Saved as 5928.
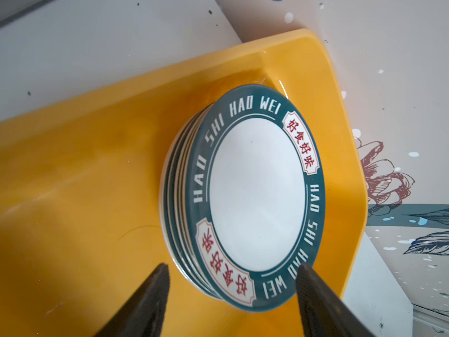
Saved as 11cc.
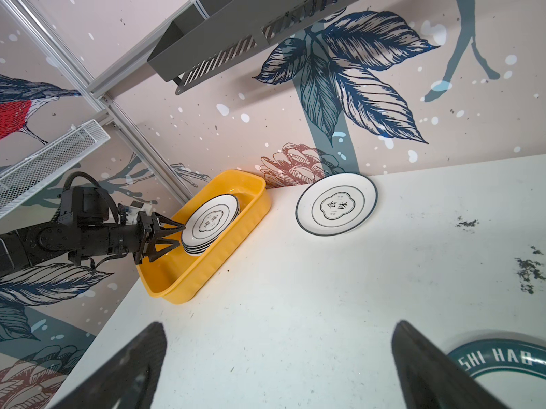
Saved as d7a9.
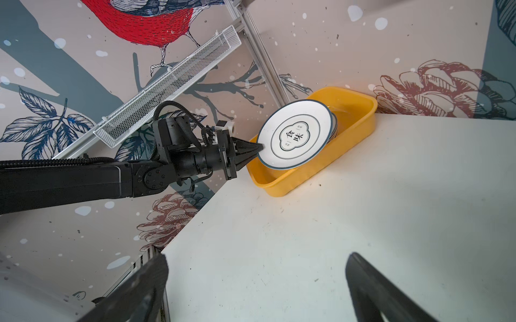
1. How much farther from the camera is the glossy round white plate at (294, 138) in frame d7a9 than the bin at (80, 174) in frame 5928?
28.0 cm.
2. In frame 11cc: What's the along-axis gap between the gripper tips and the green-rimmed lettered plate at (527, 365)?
Roughly 7.3 cm.
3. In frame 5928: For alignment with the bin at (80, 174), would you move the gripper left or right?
Left.
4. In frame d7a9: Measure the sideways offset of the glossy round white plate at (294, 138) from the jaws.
Right by 8.9 cm.
